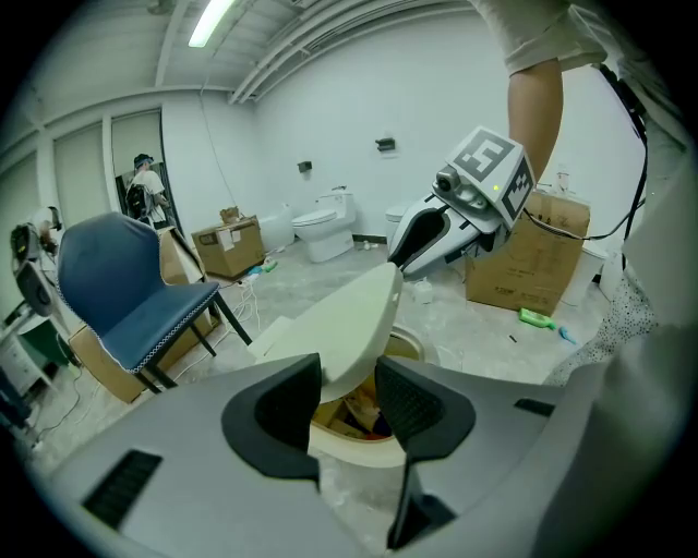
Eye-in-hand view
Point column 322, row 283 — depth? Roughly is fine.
Approximately 1.3 metres.
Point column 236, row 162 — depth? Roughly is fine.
Approximately 2.0 metres.
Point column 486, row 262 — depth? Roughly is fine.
Approximately 0.7 metres.
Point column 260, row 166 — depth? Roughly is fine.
Approximately 2.4 metres.
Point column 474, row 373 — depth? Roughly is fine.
Approximately 0.5 metres.
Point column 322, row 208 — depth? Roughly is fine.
Approximately 1.8 metres.
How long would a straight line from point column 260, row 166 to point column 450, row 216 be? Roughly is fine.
Approximately 3.3 metres.
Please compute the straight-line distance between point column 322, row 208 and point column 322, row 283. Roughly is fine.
Approximately 1.0 metres.
